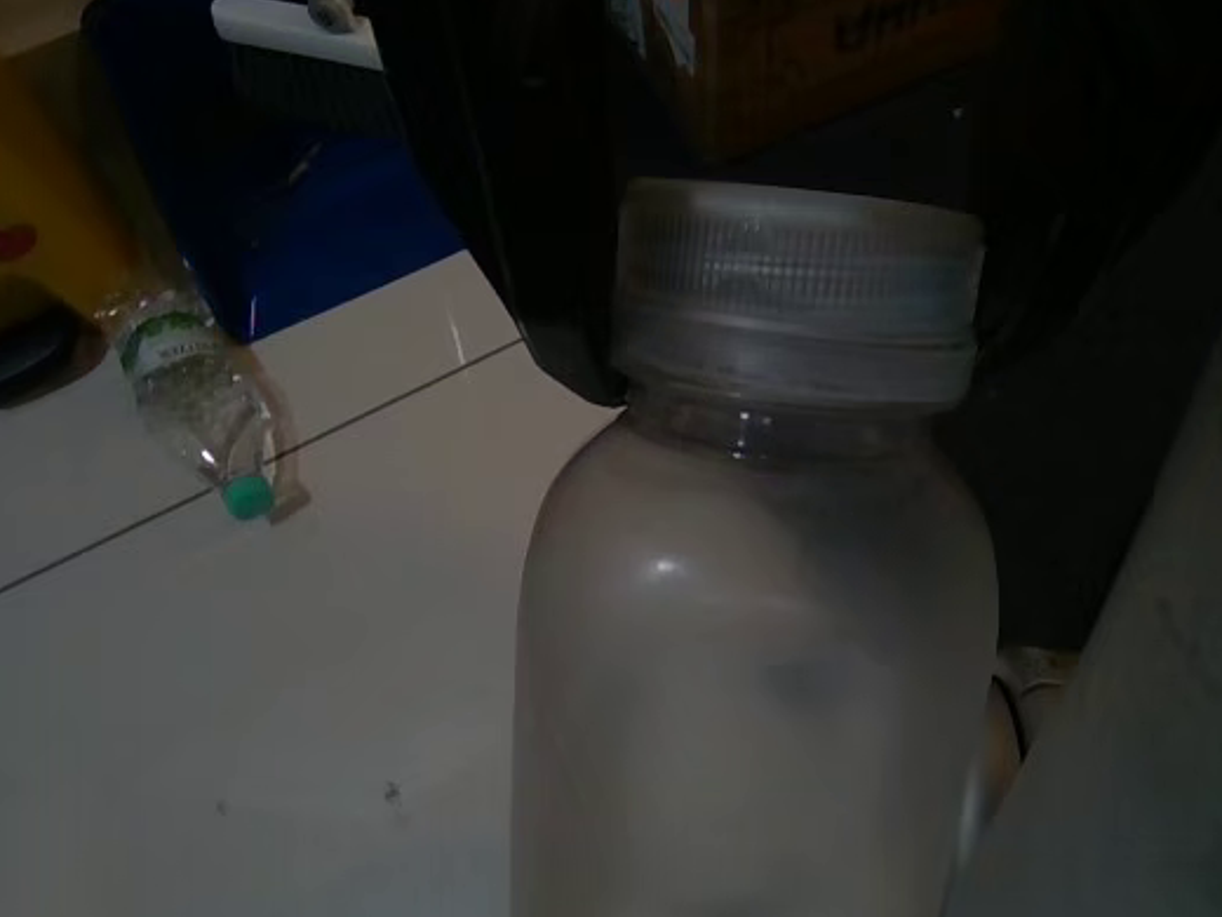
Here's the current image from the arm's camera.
<question>To list the white cap located at 767,295 ahead of the bottle located at 203,407 when naming things across the image from one edge to the other, which edge, right or left, do you begin at?</question>
<answer>Right</answer>
<question>Picture a shutter sliding up over the image from the bottom. Which gets covered first: the teal cap located at 245,494 or the white cap located at 767,295?</question>
<answer>The teal cap</answer>
<question>With only the camera's flash as light, would the white cap located at 767,295 receive more flash light than the teal cap located at 245,494?</question>
<answer>Yes</answer>
<question>Claim one says the white cap located at 767,295 is the smaller object; claim two says the bottle located at 203,407 is the smaller object. Which is wrong, claim two or claim one?</question>
<answer>Claim two</answer>
<question>Would a camera move just long enough to touch the white cap located at 767,295 be too short to touch the bottle located at 203,407?</question>
<answer>Yes</answer>
<question>If told to leave out the narrower object, which of the bottle located at 203,407 or the white cap located at 767,295 would you keep?</question>
<answer>The bottle</answer>
